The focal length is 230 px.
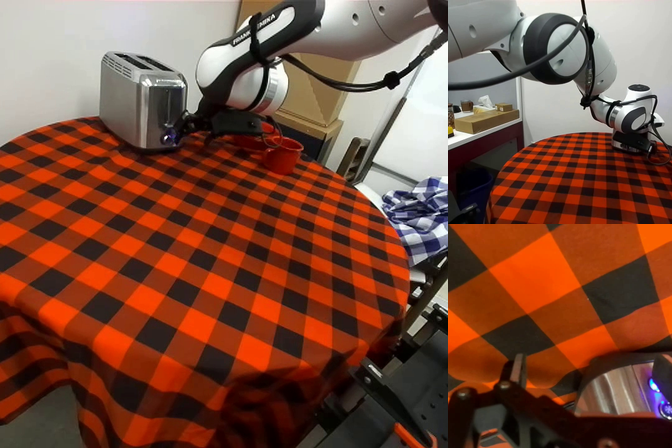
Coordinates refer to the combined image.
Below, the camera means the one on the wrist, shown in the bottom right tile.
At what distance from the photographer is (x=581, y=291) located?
141 millimetres

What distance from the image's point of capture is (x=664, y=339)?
180 millimetres

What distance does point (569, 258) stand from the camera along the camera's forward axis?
0.411 feet

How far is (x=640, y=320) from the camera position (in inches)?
6.41

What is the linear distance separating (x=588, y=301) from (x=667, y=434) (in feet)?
0.280

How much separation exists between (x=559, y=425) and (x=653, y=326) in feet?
0.378

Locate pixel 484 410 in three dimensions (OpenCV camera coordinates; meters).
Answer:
(-0.036, 0.035, 0.107)

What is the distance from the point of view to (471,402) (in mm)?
100

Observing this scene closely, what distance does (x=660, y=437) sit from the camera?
0.291 ft

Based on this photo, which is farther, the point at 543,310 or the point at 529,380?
the point at 529,380

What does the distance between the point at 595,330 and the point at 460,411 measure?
0.105 metres

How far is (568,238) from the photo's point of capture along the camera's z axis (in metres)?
0.117

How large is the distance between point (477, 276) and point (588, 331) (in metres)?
0.083

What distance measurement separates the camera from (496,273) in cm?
12.7

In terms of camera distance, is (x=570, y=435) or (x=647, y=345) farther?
(x=647, y=345)

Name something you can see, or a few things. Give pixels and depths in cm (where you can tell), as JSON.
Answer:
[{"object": "lit blue light", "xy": [654, 385], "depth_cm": 16.3}, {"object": "lit snowflake button", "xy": [669, 410]}]

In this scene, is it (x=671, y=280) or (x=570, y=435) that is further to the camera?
(x=671, y=280)

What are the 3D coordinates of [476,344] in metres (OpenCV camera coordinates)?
(-0.061, 0.006, 0.164)
